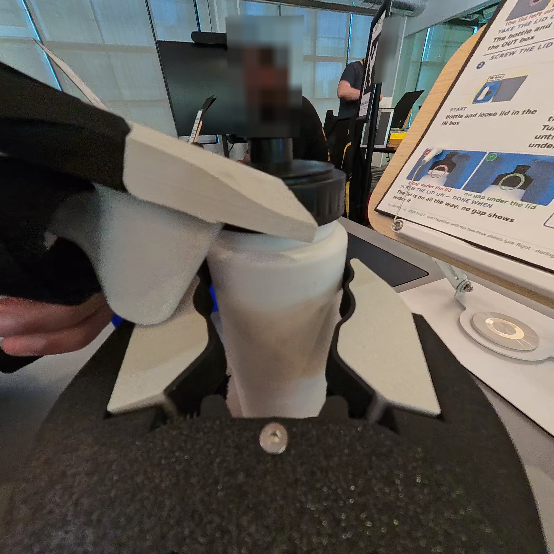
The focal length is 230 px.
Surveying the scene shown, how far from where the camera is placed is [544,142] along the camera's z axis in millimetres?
185

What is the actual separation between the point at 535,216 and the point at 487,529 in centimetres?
23.2

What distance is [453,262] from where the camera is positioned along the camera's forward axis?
0.219m

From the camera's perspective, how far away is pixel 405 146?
0.286 meters

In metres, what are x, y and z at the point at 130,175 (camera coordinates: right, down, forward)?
(-0.034, -0.023, 0.053)

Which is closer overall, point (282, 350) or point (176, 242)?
point (176, 242)

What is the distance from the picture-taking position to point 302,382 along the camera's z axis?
0.429 feet

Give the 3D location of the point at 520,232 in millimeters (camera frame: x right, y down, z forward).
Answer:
(192, -35, 183)

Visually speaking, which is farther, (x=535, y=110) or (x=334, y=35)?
(x=334, y=35)

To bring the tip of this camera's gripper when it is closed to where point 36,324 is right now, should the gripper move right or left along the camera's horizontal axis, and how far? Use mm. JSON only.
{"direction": "left", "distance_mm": 93}

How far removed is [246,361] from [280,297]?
5.1 cm

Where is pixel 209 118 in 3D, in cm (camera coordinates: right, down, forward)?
(-93.9, -221.9, 325.3)

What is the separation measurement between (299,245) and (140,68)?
5.580 metres

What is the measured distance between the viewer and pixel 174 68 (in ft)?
9.495

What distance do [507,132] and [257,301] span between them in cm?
27.3

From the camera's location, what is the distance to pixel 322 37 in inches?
178.71

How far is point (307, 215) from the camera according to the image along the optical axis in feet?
0.249

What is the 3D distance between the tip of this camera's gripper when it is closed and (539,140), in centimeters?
23.8

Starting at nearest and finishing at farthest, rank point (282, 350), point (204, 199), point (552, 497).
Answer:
point (204, 199), point (282, 350), point (552, 497)

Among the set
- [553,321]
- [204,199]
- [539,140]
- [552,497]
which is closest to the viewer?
[204,199]

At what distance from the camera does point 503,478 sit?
4.7cm

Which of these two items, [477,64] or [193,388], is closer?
[193,388]

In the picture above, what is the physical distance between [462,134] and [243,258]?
0.282m

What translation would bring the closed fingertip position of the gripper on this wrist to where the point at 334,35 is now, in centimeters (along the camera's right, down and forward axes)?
(113.2, -476.4, 444.9)

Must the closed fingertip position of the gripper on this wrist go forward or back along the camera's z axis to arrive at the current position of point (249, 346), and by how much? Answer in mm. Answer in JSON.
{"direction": "back", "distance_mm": 24}

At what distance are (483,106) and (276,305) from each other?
29.5 cm

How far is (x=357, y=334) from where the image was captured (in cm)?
7.8
